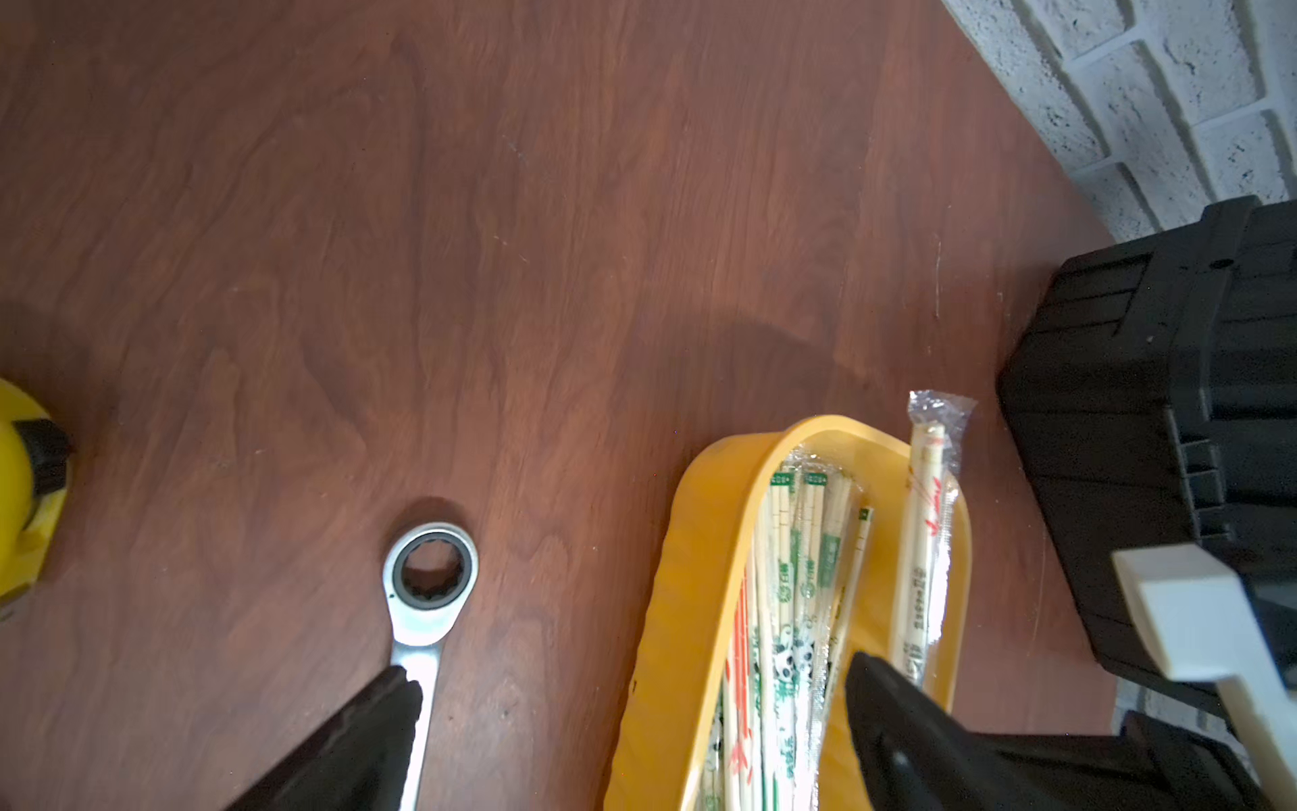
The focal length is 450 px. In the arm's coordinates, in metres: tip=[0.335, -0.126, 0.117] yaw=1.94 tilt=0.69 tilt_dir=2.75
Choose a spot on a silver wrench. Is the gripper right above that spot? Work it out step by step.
Silver wrench: at (425, 615)
Where the gripper would land: (515, 546)
Offset right in the image: about -0.034 m
Offset up in the image: about -0.016 m
Image right, in the arm's axes = (cos(yaw), sin(yaw)) = (cos(1.94), sin(1.94)) = (-0.361, 0.933)
Image up, in the arm's axes = (-sin(yaw), cos(yaw)) = (-0.933, -0.361)
Move = offset right * image right + offset up * image up = -0.034 * (-0.361, 0.933) + (-0.016) * (-0.933, -0.361) = (0.027, -0.026) m
Goal = tip + move = (0.335, -0.126) + (0.027, -0.026) = (0.362, -0.152) m
Length of the move = sqrt(0.027^2 + (-0.026)^2) = 0.037 m
Lined up (within 0.02 m)? 0.037 >= 0.02, so no
